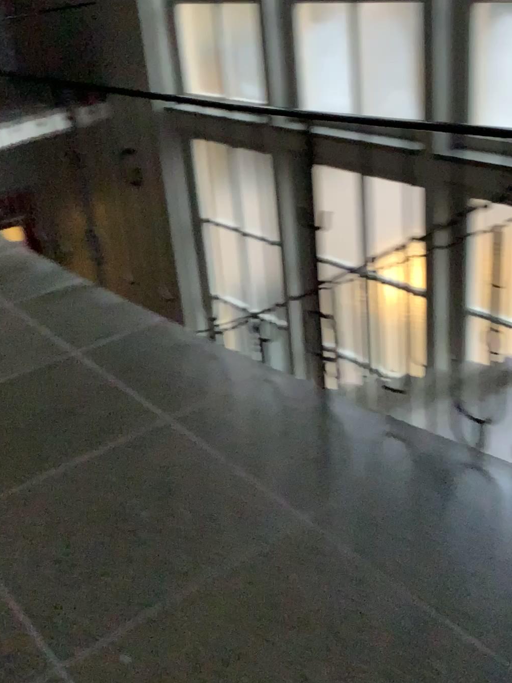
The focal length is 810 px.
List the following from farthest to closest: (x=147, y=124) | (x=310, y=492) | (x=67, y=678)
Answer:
(x=147, y=124) → (x=310, y=492) → (x=67, y=678)

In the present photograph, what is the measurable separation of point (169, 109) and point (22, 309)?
120 centimetres

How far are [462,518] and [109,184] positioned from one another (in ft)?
6.64

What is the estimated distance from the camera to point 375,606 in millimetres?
1812

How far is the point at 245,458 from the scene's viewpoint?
2358mm

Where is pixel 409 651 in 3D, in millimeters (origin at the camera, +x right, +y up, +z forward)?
(313, -631, 1695)

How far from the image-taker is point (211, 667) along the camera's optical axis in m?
1.71

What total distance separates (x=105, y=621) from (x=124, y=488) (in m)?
0.49

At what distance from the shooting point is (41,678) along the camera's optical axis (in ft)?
5.64

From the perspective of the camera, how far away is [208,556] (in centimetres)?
200

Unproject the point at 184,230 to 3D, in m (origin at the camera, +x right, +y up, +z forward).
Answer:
(-0.25, 0.40, 2.88)

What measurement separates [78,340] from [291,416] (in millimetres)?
1032

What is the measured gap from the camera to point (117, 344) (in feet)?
10.1

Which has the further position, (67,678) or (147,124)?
(147,124)

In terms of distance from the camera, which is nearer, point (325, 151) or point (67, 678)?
point (67, 678)

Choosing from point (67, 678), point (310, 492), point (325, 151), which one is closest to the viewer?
point (67, 678)

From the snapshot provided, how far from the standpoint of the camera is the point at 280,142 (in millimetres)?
2404

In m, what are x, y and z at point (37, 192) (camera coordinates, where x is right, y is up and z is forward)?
(-1.12, 0.76, 4.11)

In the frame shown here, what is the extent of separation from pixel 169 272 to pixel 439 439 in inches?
49.3

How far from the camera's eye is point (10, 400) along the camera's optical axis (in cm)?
277

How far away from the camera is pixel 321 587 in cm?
188

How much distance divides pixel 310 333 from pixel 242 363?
0.37 metres
